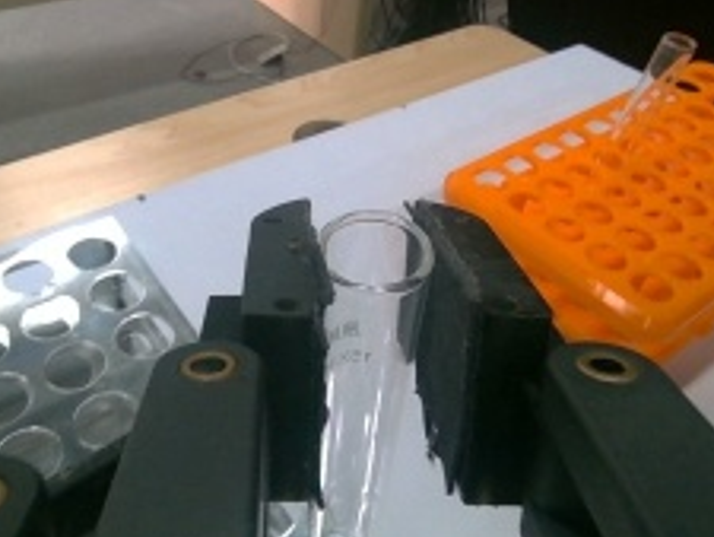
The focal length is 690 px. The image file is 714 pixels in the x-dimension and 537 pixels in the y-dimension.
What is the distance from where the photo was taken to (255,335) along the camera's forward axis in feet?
0.265

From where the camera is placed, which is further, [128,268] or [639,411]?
[128,268]

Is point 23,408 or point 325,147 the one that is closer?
point 23,408

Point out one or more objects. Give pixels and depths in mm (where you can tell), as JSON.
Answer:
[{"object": "clear glass test tube", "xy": [357, 363]}, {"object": "metal rack", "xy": [1, 363], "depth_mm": 202}]

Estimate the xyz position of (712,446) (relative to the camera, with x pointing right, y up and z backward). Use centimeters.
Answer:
(3.1, -1.6, -6.4)

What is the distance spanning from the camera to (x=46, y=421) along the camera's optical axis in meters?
0.190

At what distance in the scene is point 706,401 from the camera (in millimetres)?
320

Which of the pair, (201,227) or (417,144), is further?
(417,144)

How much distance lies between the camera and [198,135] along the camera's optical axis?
0.474m

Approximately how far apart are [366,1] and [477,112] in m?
1.473

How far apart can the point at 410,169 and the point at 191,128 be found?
0.162 m

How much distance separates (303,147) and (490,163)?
132 millimetres

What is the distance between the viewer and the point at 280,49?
2.060 metres

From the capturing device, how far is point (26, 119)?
65.28 inches

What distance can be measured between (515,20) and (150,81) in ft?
3.206

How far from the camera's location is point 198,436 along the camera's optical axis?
0.062m

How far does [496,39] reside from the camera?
0.627 meters

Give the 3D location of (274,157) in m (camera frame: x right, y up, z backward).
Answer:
(-0.052, 0.069, -0.425)
